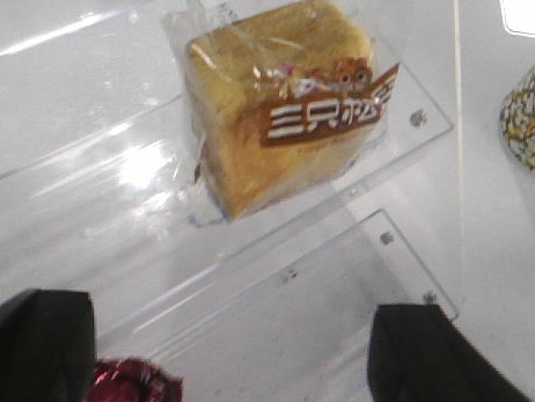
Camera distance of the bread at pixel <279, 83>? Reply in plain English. From the look of it, the bread at pixel <279, 83> is 20.6 centimeters from the camera.
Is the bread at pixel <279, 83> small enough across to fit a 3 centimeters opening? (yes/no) No.
